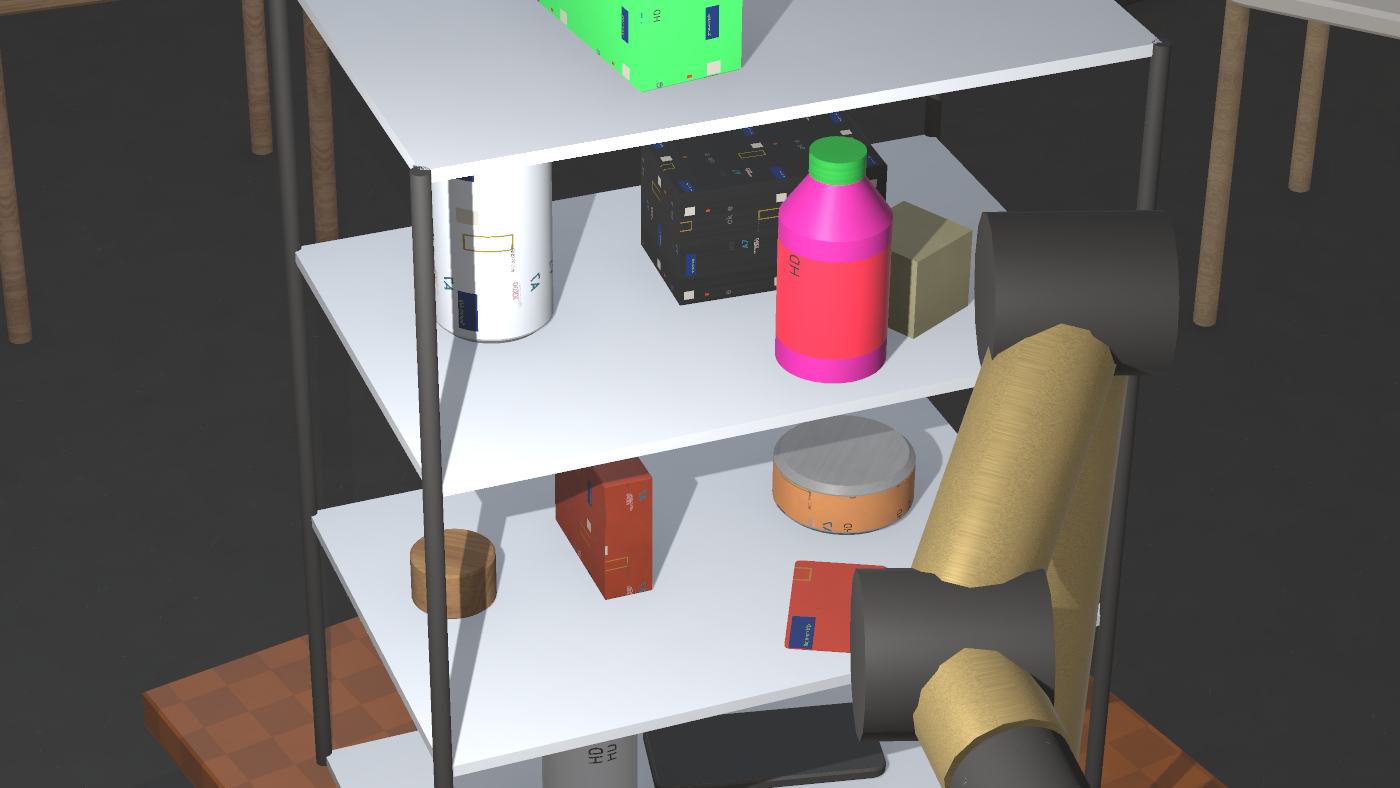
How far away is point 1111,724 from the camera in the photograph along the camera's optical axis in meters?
2.13

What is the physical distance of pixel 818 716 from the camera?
211.0 centimetres

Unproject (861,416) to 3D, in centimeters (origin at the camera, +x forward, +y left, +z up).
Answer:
(208.6, -10.1, -1.4)

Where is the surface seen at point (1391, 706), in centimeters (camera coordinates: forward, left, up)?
(342.5, -70.9, -32.0)

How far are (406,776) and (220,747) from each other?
125mm

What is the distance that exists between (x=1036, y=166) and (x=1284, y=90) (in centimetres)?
42.6

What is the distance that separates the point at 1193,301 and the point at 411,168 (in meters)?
2.61

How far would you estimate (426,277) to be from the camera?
1.62m

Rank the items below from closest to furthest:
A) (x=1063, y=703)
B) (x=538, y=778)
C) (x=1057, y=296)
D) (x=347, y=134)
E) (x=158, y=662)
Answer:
1. (x=1057, y=296)
2. (x=1063, y=703)
3. (x=538, y=778)
4. (x=158, y=662)
5. (x=347, y=134)

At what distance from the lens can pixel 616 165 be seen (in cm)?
439.1

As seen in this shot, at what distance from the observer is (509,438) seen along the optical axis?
1728mm

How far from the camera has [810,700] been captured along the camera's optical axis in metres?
2.14

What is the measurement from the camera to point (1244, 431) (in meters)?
3.86

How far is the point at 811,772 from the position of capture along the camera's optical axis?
2.06 m

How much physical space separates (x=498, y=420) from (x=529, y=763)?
15.76 inches

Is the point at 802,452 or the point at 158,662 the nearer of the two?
the point at 802,452

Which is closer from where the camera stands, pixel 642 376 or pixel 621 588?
pixel 642 376
